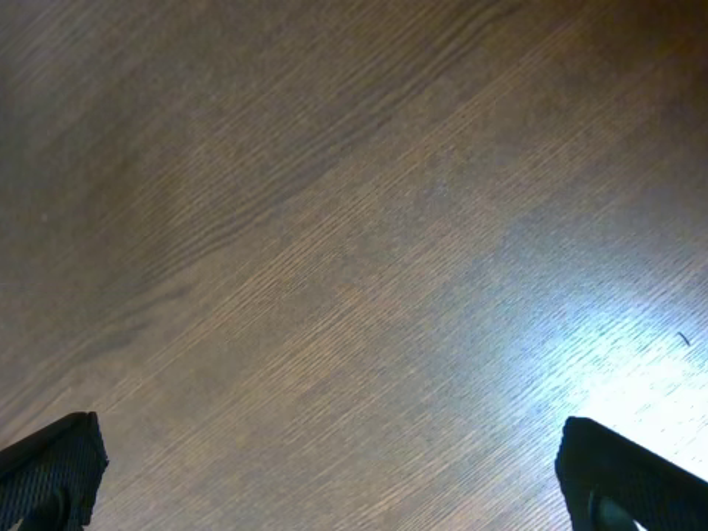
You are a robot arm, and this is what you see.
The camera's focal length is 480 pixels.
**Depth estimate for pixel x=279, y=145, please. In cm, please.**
30.0 centimeters

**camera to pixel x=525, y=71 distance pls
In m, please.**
0.299 meters

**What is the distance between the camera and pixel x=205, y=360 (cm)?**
30.4 centimeters

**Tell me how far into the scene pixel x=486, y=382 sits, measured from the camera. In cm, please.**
30.4 centimeters

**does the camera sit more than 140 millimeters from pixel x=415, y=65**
yes

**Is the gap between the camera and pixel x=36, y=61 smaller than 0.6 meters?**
yes

